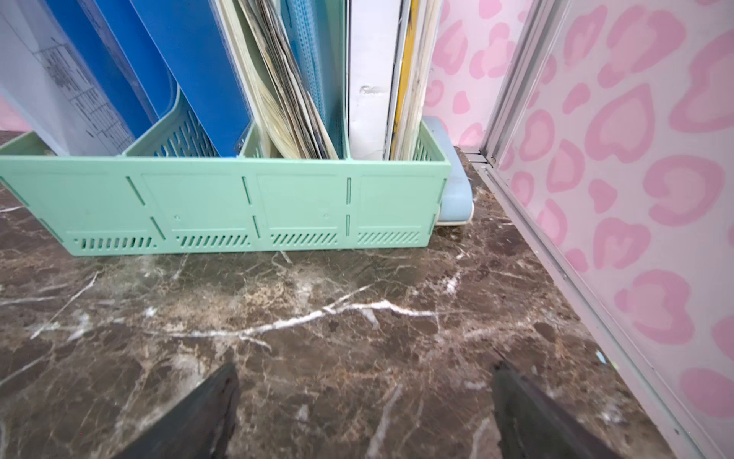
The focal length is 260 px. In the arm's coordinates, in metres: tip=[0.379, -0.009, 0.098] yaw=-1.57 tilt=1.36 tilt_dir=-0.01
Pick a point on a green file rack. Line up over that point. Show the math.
Green file rack: at (198, 207)
Spot straight below the gripper: (356, 448)
Error right in the image ~ -0.136 m
Error up in the image ~ 0.131 m
Image right, in the arm's axes = (cos(yaw), sin(yaw)) = (cos(-1.57), sin(-1.57)) = (0.001, -1.000)
Image up, in the arm's axes = (-sin(yaw), cos(yaw)) = (1.000, 0.001)
Move = error right * image right + error up * image up = -0.136 * (0.001, -1.000) + 0.131 * (1.000, 0.001) = (0.131, 0.136) m
New position = tip + move = (0.379, -0.009) + (0.131, 0.136) = (0.510, 0.127) m
Length of the move = sqrt(0.131**2 + 0.136**2) = 0.189 m
Lined up already (within 0.02 m)? 0.189 >= 0.02, so no
